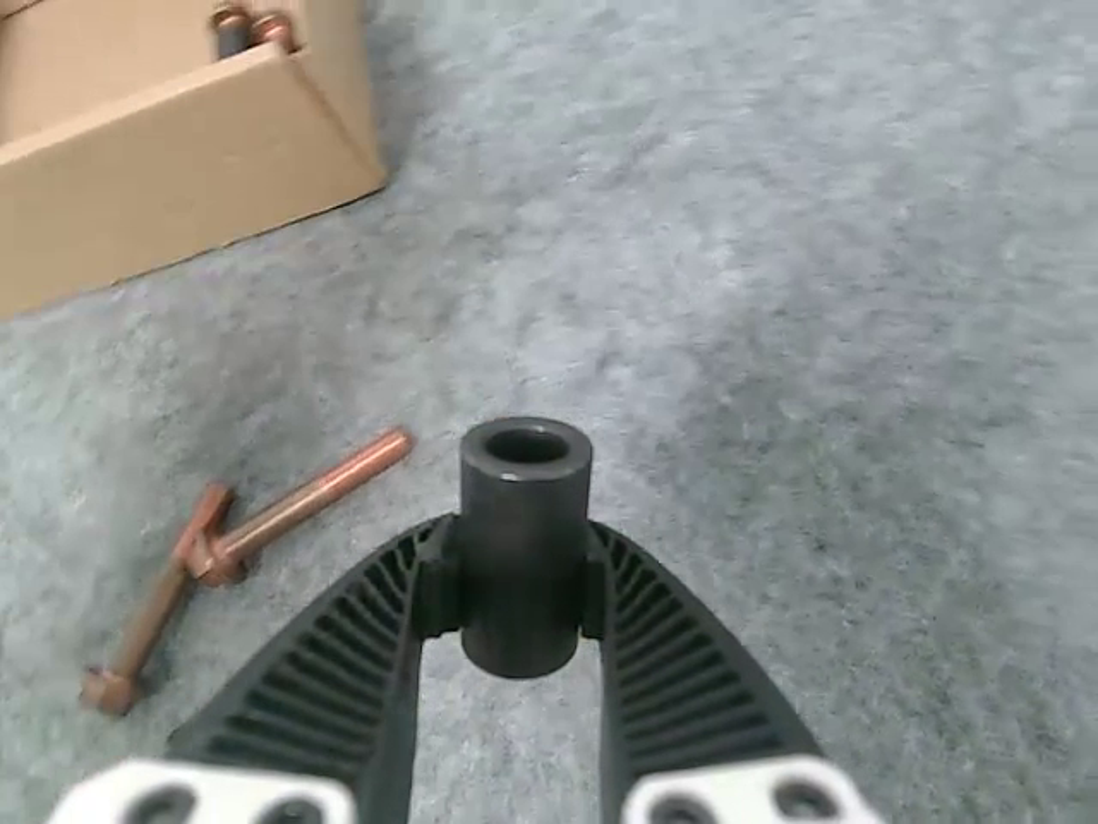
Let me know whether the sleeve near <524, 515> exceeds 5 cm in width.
no
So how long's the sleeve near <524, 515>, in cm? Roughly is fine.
4
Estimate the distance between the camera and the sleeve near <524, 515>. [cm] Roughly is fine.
11
